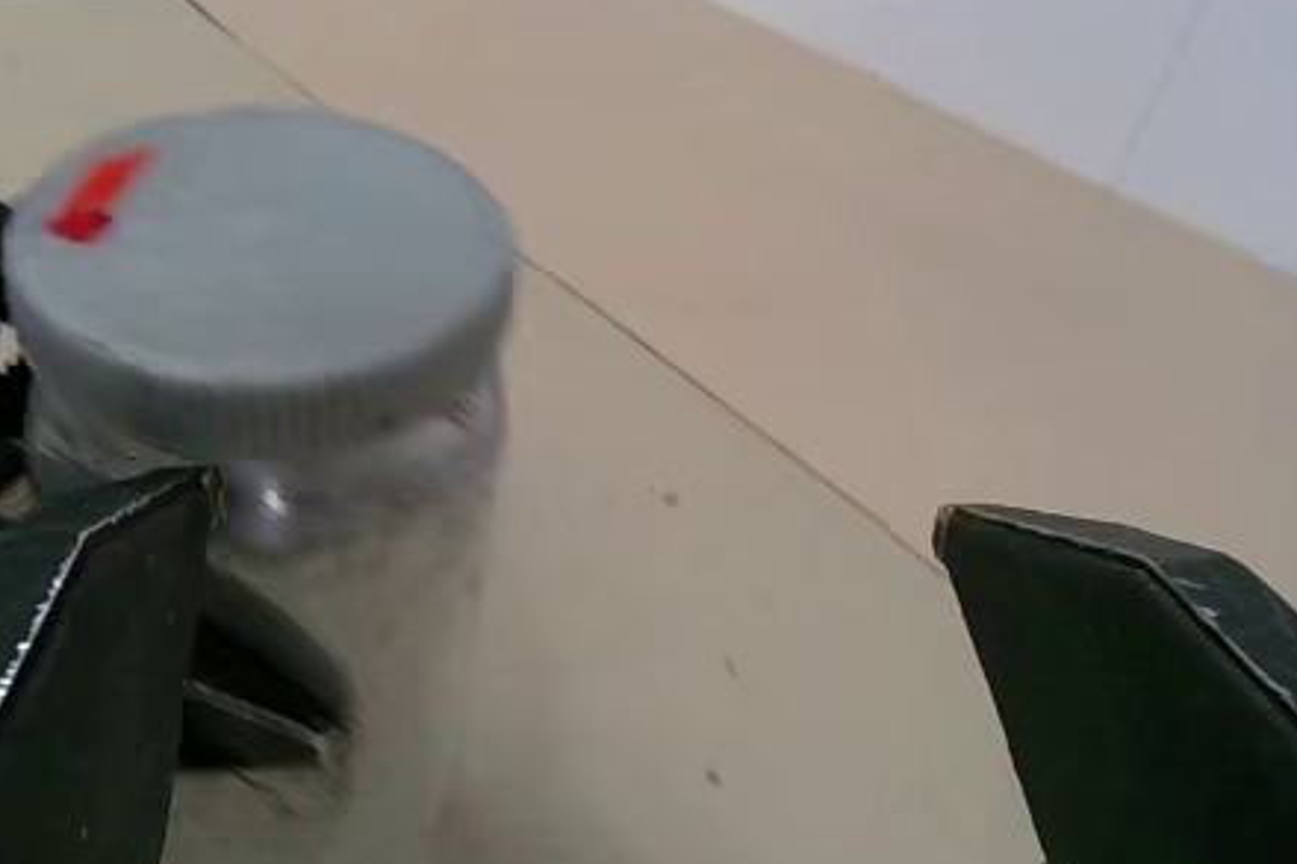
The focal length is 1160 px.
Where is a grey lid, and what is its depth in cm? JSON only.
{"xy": [293, 287], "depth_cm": 11.6}
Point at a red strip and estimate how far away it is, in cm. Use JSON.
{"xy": [84, 219], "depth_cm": 12.4}
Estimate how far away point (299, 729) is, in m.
0.13
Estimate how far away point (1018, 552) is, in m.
0.09
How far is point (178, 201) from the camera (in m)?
0.13
